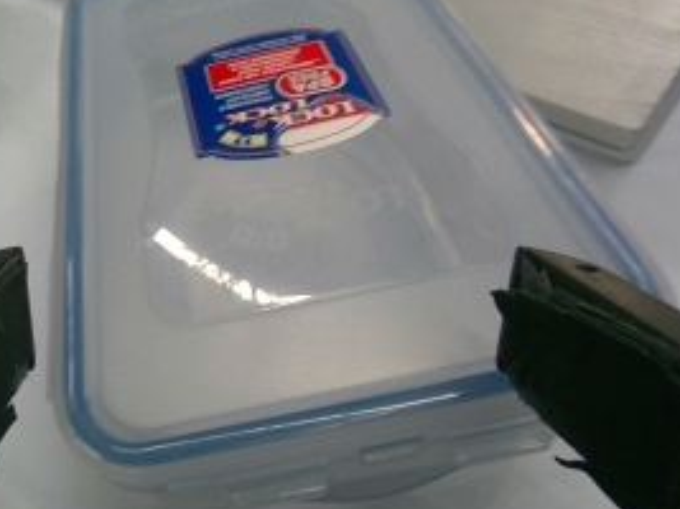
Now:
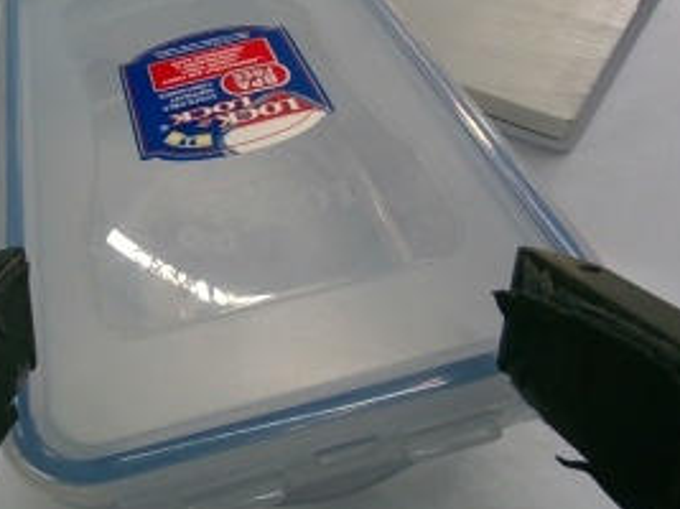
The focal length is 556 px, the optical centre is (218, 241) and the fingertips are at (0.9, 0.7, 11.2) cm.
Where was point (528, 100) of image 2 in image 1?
[591, 108]
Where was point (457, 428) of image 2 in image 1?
[504, 436]
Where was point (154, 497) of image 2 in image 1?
[202, 481]
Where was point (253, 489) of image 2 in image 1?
[296, 482]
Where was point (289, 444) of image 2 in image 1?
[327, 441]
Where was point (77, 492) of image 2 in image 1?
[126, 473]
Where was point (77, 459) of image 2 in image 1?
[127, 441]
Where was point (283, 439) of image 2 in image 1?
[322, 435]
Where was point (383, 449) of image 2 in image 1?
[427, 451]
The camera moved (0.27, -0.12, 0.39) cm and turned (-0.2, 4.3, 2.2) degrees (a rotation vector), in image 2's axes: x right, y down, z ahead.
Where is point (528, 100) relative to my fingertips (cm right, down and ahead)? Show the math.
Match in image 1: (591, 108)
Lens distortion: small
With the camera's turn undone = (591, 108) rotated by (0.2, -4.3, -2.2) degrees = (529, 99)
Disparity in x = 529 - 528 = 1 px, too small to triangulate
Depth: about 21.7 cm
Right of the camera = (x - centre x) * depth / focal length = (528 - 218) * 21.7 / 556 = 12.1 cm
Down from the camera = (y - centre y) * depth / focal length = (100 - 241) * 21.7 / 556 = -5.5 cm
From the fingertips = (right, down, depth) - fingertips = (12.1, -5.5, 21.7) - (0.9, 0.7, 11.2) = (11.2, -6.2, 10.5) cm
Would closing now pinch that exact spot? no
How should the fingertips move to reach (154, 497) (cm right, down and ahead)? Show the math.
Match in image 1: (202, 481)
Lens distortion: small
With the camera's turn undone = (202, 481) rotated by (0.2, -4.3, -2.2) degrees = (169, 481)
Disparity in y = 481 - 497 = -16 px
Pixels from centre = 481 - 241 = 240 px
Depth = (focal length * move down - pixels from centre * move ahead) / disparity = (556 * (-0.12) - 240 * 0.39) / (-16) = (-66.72 - 93.6) / (-16) = -160.32 / (-16) = 10.0 cm
Right of the camera = (x - centre x) * depth / focal length = (154 - 218) * 10.0 / 556 = -1.2 cm
Down from the camera = (y - centre y) * depth / focal length = (497 - 241) * 10.0 / 556 = 4.6 cm
From the fingertips = (right, down, depth) - fingertips = (-1.2, 4.6, 10.0) - (0.9, 0.7, 11.2) = (-2.1, 3.9, -1.2) cm
Would closing now pinch that exact spot? no
